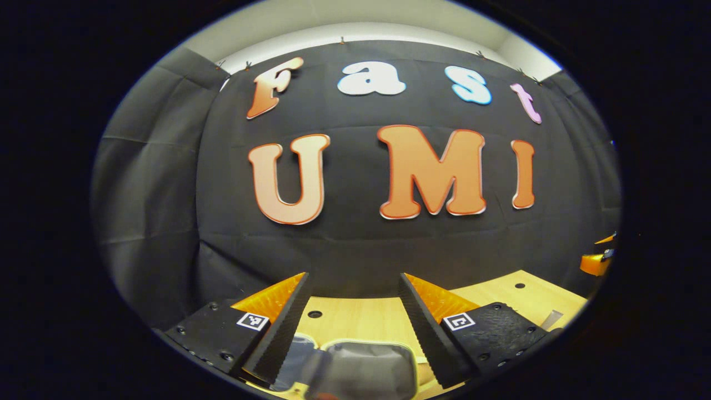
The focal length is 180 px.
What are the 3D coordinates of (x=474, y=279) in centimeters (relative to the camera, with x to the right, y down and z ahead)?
(47.7, 34.6, 53.4)

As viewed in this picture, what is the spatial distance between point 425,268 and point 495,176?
0.457 m

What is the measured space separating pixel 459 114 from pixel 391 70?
333 mm

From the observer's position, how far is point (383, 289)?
22.33 inches

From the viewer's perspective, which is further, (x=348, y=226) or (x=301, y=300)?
(x=348, y=226)

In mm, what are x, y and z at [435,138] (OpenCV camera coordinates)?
(260, -241, 502)

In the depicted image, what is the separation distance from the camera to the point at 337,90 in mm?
536

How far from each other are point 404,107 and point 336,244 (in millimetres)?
579

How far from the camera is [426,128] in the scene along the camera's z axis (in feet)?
1.651

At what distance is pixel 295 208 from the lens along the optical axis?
1.844 ft

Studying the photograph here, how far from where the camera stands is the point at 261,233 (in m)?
0.598

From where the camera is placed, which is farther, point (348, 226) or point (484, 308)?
point (348, 226)

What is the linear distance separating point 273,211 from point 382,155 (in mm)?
424

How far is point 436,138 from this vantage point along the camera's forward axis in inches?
19.74

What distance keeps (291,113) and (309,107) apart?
0.239 ft

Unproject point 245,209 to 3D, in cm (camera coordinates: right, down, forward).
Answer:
(-42.1, 2.6, 59.1)

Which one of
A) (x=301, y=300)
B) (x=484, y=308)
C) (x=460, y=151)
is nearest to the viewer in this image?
(x=484, y=308)

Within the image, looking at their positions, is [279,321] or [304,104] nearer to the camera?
[279,321]

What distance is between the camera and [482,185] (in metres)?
0.498

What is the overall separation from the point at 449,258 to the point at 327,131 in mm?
651

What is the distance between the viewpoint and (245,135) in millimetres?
582

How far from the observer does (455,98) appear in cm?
49.0

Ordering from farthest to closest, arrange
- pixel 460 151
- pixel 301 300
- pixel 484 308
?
pixel 460 151, pixel 301 300, pixel 484 308
